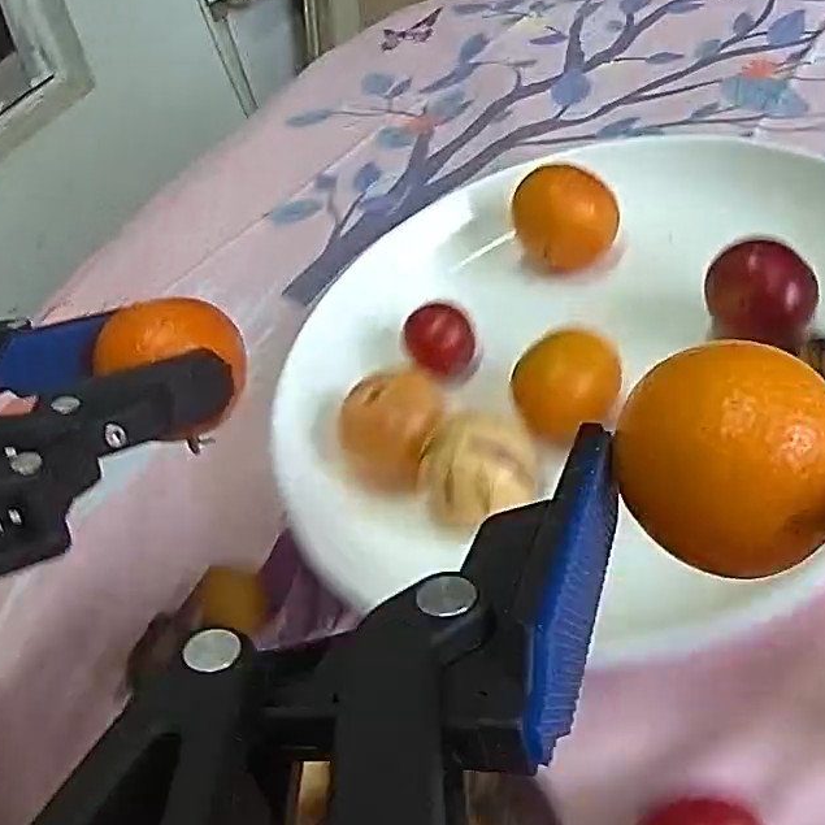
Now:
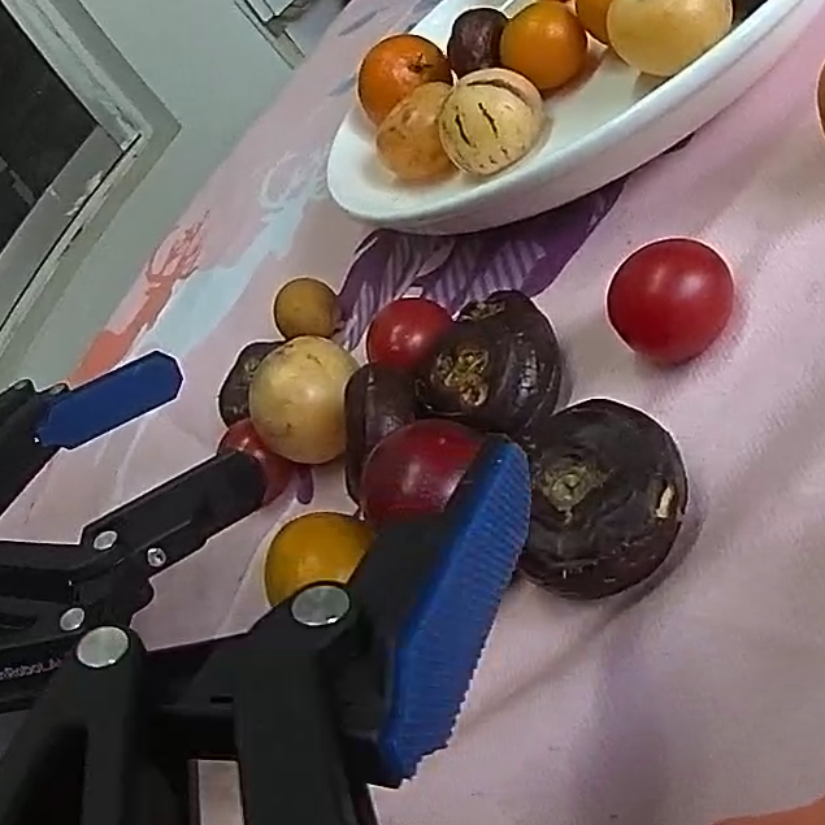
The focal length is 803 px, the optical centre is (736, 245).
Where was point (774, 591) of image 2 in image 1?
out of view
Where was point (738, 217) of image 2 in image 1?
[767, 741]
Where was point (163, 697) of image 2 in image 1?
on the gripper
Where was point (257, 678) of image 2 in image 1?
on the gripper
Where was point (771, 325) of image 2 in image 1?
out of view
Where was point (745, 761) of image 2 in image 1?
out of view
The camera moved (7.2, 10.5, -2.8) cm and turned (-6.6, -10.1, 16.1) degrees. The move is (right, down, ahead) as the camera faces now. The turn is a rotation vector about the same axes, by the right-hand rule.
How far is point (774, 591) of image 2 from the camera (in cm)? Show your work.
In image 1: out of view, so can't triangulate
Estimated depth ≈ 13.8 cm
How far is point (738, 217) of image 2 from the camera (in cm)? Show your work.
In image 1: (767, 741)
Lens distortion: too large to triangulate
Estimated depth ≈ 22.2 cm
